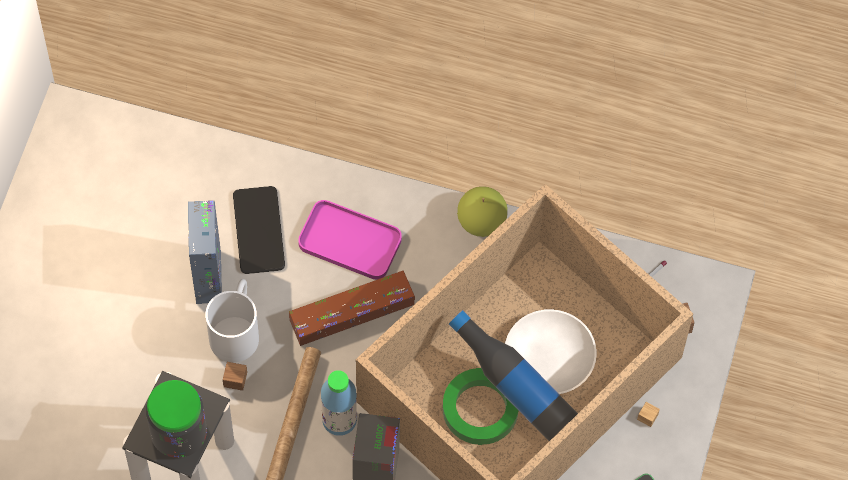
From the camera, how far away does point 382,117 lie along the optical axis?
204.65 inches

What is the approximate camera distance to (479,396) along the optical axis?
417.8cm

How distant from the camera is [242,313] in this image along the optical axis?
4.206 metres

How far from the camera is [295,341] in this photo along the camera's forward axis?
4.214 meters

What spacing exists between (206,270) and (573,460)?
2.020 ft

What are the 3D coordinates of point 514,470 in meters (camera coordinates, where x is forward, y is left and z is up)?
(4.129, -0.135, -0.344)

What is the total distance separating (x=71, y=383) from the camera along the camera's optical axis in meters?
4.180

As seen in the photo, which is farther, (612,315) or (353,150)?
(353,150)

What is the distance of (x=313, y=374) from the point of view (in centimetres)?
417.2

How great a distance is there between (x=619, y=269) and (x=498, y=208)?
0.234 metres

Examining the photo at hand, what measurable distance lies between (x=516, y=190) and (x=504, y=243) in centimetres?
99.6

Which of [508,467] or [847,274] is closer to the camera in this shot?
[508,467]

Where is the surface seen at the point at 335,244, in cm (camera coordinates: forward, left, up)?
(428.0, 13.7, -0.7)

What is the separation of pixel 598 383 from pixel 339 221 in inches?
18.81

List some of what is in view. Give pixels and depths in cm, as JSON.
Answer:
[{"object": "phone", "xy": [258, 230], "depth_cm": 428.2}, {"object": "jar", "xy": [176, 419], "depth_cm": 387.6}]

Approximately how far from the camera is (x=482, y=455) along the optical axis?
13.577 ft

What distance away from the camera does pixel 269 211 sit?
14.096ft

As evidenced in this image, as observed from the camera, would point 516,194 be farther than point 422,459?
Yes
